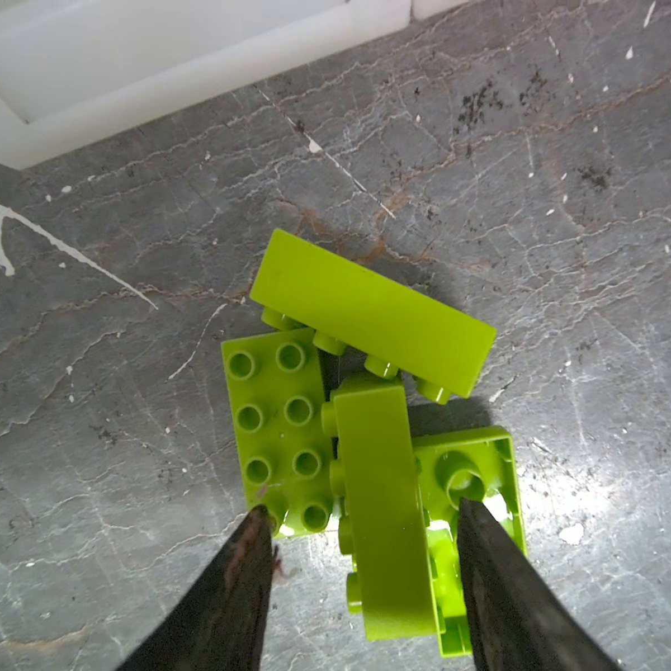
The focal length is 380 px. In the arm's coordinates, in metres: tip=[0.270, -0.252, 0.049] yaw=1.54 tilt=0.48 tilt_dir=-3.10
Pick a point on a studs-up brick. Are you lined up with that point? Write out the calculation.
Studs-up brick: pixel (280, 429)
Spot straight below the gripper: (366, 520)
Offset right in the picture ≈ -0.029 m
Offset up in the picture ≈ 0.018 m
Picture right, in the arm's axes = (cos(yaw), sin(yaw)) = (cos(1.54), sin(1.54)) = (0.031, 1.000)
Picture up, in the arm's axes = (-sin(yaw), cos(yaw)) = (-1.000, 0.031)
Move = offset right × picture right + offset up × picture up = -0.029 × (0.031, 1.000) + 0.018 × (-1.000, 0.031) = (-0.019, -0.028) m
Target = tip + move = (0.270, -0.252) + (-0.019, -0.028) = (0.251, -0.280) m
Length of the move = √((-0.019)² + (-0.028)²) = 0.034 m
Lined up (within 0.02 m)? 0.034 ≥ 0.02, so no
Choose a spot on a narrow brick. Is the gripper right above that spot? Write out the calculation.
Narrow brick: pixel (378, 453)
Spot straight below the gripper: (366, 520)
Offset right in the picture ≈ 0.003 m
Offset up in the picture ≈ 0.017 m
Picture right, in the arm's axes = (cos(yaw), sin(yaw)) = (cos(1.54), sin(1.54)) = (0.031, 1.000)
Picture up, in the arm's axes = (-sin(yaw), cos(yaw)) = (-1.000, 0.031)
Move = offset right × picture right + offset up × picture up = 0.003 × (0.031, 1.000) + 0.017 × (-1.000, 0.031) = (-0.017, 0.004) m
Target = tip + move = (0.270, -0.252) + (-0.017, 0.004) = (0.253, -0.248) m
Length of the move = √((-0.017)² + 0.004²) = 0.017 m
Lined up (within 0.02 m)? 0.017 < 0.02, so yes
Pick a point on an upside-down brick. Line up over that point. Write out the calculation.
Upside-down brick: pixel (477, 464)
Spot straight below the gripper: (366, 520)
Offset right in the picture ≈ 0.035 m
Offset up in the picture ≈ 0.007 m
Picture right, in the arm's axes = (cos(yaw), sin(yaw)) = (cos(1.54), sin(1.54)) = (0.031, 1.000)
Picture up, in the arm's axes = (-sin(yaw), cos(yaw)) = (-1.000, 0.031)
Move = offset right × picture right + offset up × picture up = 0.035 × (0.031, 1.000) + 0.007 × (-1.000, 0.031) = (-0.006, 0.035) m
Target = tip + move = (0.270, -0.252) + (-0.006, 0.035) = (0.264, -0.217) m
Length of the move = √((-0.006)² + 0.035²) = 0.036 m
Lined up to begin with (within 0.02 m)? 0.036 ≥ 0.02, so no
